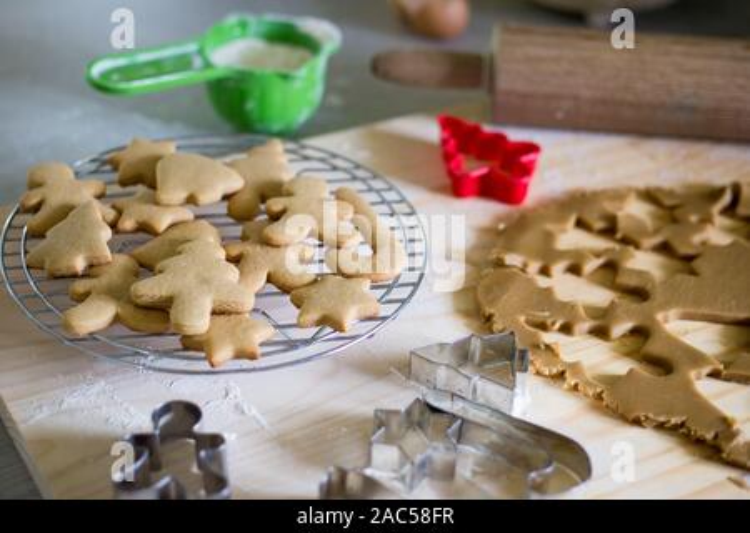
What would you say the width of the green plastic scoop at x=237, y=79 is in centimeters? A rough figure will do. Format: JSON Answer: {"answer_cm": 7}
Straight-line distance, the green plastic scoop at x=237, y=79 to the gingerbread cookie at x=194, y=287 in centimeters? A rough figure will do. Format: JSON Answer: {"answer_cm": 23}
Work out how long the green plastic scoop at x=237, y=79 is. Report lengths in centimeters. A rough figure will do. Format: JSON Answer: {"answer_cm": 15}
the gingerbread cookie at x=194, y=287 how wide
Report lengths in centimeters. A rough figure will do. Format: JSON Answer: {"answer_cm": 6}
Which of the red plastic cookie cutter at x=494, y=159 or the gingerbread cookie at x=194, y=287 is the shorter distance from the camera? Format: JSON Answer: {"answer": "gingerbread cookie"}
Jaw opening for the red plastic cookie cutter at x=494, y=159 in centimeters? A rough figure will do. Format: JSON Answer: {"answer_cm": 6}
